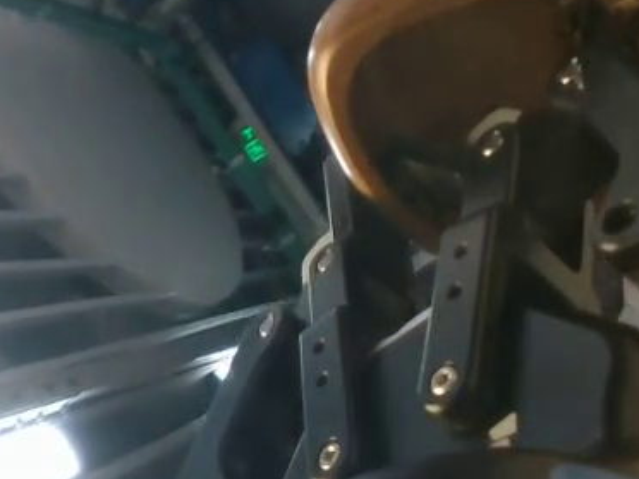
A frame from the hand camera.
(1) Camera distance of the spot at pixel (x=244, y=102)? Use feet.
Solution: The spot at pixel (x=244, y=102) has a depth from the camera of 15.0 feet.
(2) Estimate depth: the spot at pixel (x=222, y=157). Use feet.
Solution: The image puts the spot at pixel (x=222, y=157) at a depth of 15.0 feet.
(3) The spot at pixel (x=14, y=239) and the spot at pixel (x=255, y=102): which one is nearer to the camera?
Solution: Between the spot at pixel (x=14, y=239) and the spot at pixel (x=255, y=102), the one more in the foreground is the spot at pixel (x=14, y=239).
(4) What's the distance from my viewpoint to the spot at pixel (x=139, y=318)? Use feet.
Solution: The z-distance from the camera to the spot at pixel (x=139, y=318) is 11.2 feet.
(5) Do you think the spot at pixel (x=287, y=6) or the spot at pixel (x=7, y=167) is closer to the camera?
Solution: When the spot at pixel (x=287, y=6) and the spot at pixel (x=7, y=167) are compared by distance to the camera, the closer is the spot at pixel (x=7, y=167).
